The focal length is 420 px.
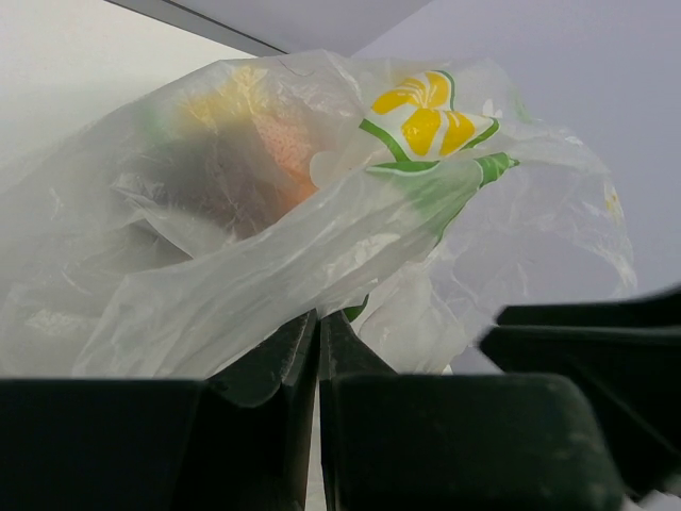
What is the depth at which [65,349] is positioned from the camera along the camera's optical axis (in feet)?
0.62

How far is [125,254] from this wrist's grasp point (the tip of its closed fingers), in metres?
0.13

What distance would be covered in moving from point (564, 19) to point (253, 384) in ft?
1.86

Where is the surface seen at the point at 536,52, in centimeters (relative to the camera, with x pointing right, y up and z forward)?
(23.9, 24.8, 48.8)

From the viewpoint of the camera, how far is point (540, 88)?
49.6 centimetres

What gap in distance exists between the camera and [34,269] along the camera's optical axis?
0.630 feet

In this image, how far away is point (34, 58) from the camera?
232 mm

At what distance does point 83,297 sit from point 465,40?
517 mm

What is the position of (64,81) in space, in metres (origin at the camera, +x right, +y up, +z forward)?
(-0.159, 0.106, 0.241)

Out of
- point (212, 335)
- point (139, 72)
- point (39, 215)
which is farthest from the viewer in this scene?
point (139, 72)

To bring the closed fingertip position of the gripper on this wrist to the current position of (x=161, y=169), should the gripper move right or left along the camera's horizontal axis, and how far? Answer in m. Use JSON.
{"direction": "left", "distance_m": 0.092}

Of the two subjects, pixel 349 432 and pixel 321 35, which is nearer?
pixel 349 432

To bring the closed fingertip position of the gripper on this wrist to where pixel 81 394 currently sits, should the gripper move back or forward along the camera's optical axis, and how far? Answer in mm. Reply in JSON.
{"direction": "back", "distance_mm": 116}

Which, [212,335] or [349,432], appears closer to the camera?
[349,432]

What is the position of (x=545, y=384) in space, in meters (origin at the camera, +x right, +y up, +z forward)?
(0.018, -0.010, 0.035)

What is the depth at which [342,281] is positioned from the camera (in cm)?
13.6

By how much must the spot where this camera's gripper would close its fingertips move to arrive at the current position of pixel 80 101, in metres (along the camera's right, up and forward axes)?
(-0.147, 0.113, 0.096)

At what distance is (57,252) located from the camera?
203 millimetres

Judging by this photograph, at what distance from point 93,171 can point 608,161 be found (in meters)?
0.53

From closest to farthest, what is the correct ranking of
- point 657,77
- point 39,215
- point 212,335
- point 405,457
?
1. point 405,457
2. point 212,335
3. point 39,215
4. point 657,77

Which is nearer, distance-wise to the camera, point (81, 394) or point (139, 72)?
point (81, 394)

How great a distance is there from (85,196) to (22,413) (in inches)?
8.75

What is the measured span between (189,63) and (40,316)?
253mm

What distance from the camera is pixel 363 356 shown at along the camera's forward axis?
0.09 metres

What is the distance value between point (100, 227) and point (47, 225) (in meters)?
0.02

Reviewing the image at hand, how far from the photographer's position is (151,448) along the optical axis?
1.22 inches

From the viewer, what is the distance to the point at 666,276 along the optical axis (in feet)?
1.60
